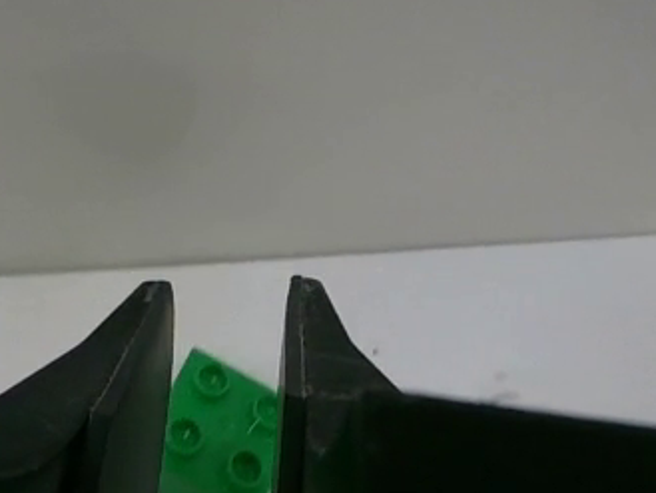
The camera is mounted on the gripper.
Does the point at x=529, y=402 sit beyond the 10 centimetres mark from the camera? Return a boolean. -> true
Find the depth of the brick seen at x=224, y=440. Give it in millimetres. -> 184 millimetres
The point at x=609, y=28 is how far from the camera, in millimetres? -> 196 millimetres
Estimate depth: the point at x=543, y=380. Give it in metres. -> 0.257 metres
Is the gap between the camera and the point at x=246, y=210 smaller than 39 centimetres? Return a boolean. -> true
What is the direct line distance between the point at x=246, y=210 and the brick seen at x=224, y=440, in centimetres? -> 6.4 centimetres
